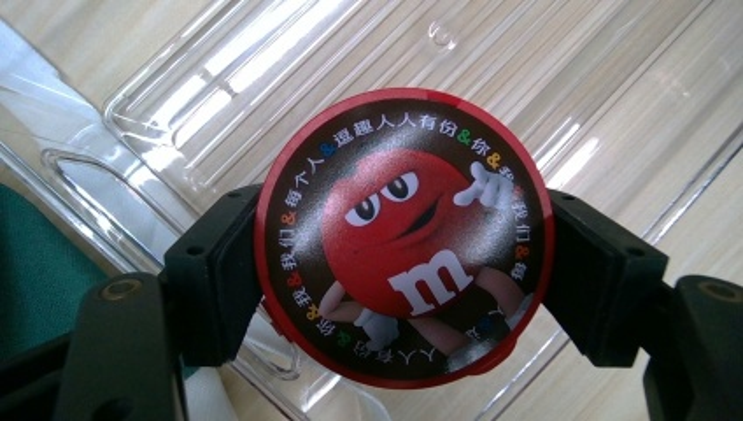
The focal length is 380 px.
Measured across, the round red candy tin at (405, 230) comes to 6.5 centimeters.
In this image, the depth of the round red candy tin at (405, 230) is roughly 7.9 centimeters.
